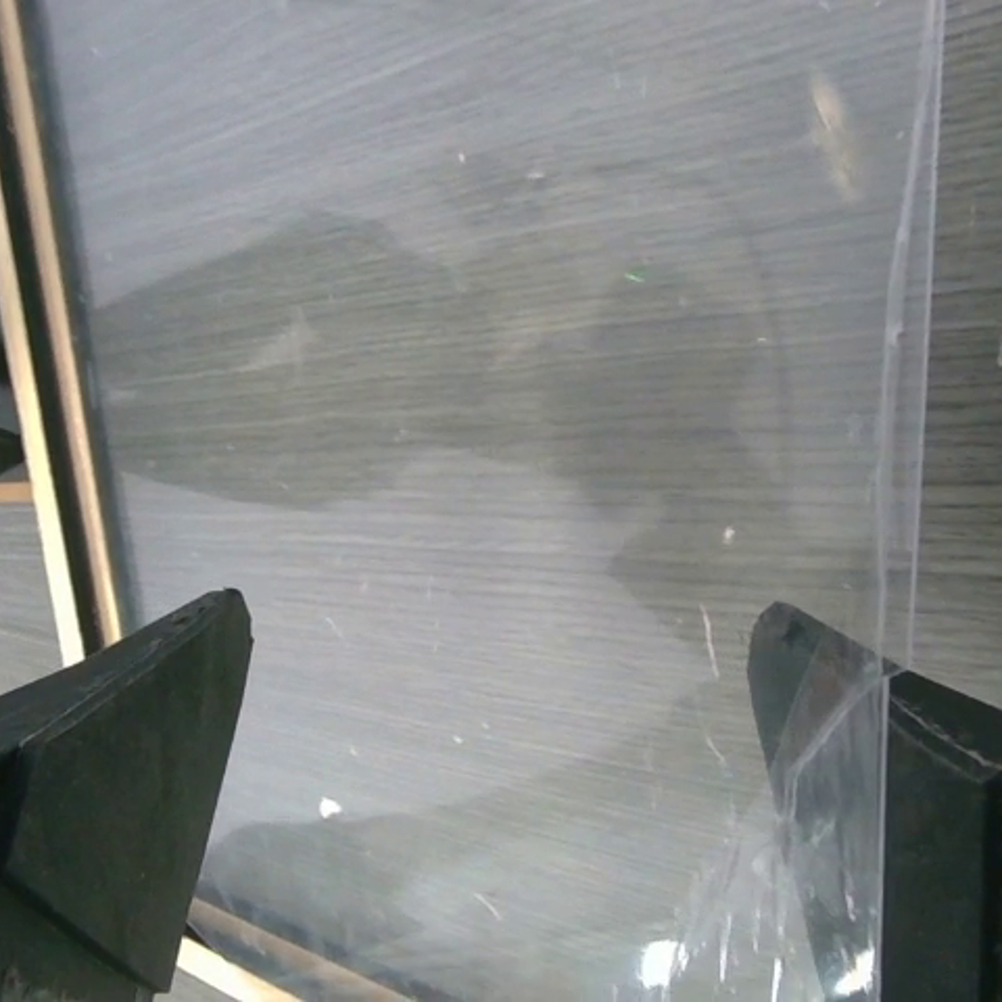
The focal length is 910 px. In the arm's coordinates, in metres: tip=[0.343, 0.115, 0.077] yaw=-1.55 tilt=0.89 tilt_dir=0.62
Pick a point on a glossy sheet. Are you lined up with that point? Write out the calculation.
Glossy sheet: pixel (502, 249)
Going straight down, the gripper lands at: (664, 551)
Gap right in the picture ≈ -0.042 m
Gap up in the picture ≈ 0.068 m
Picture right, in the arm's axes = (cos(yaw), sin(yaw)) = (cos(-1.55), sin(-1.55)) = (0.021, -1.000)
Picture up, in the arm's axes = (-sin(yaw), cos(yaw)) = (1.000, 0.021)
Move = gap right * picture right + gap up * picture up = -0.042 * (0.021, -1.000) + 0.068 * (1.000, 0.021) = (0.067, 0.043) m
New position = tip + move = (0.343, 0.115) + (0.067, 0.043) = (0.410, 0.158) m
Distance to move = sqrt(0.067^2 + 0.043^2) = 0.080 m
Lined up (within 0.02 m)? 0.080 >= 0.02, so no
